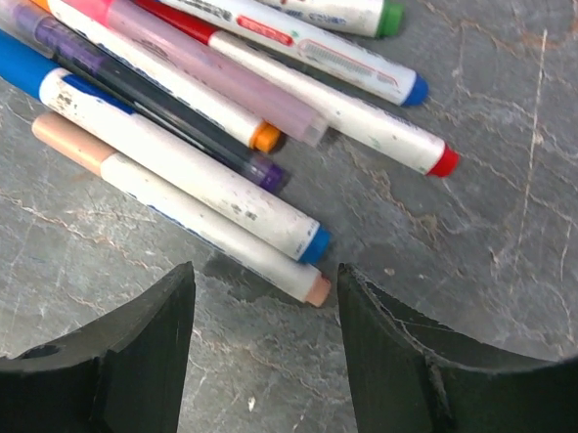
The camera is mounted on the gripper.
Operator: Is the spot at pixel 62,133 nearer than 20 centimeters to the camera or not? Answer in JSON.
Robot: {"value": true}
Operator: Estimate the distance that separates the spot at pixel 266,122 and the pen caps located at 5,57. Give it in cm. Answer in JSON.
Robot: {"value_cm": 9.2}
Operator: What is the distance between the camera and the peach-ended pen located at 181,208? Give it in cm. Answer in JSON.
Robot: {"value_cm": 14.7}
